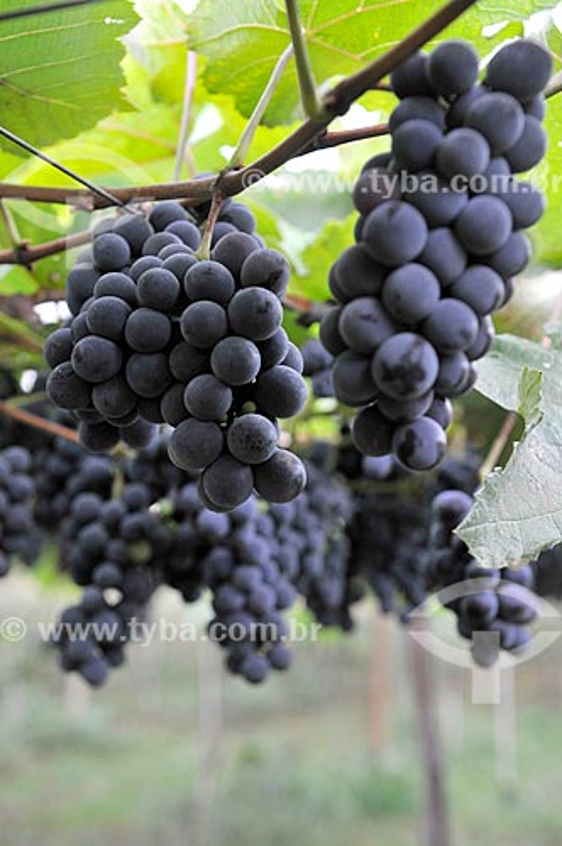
The single grape at <405, 366> sits 39.0 cm from the camera.
The spot at <217, 403> sits 42.6 cm from the camera.
The spot at <400, 9> sits 52.9 cm from the camera.
The hanging grape bunch at <435, 242> sits 39.8 cm from the camera.
The spot at <65, 384> sits 45.6 cm from the camera.
The spot at <58, 354> sits 46.9 cm from the camera.
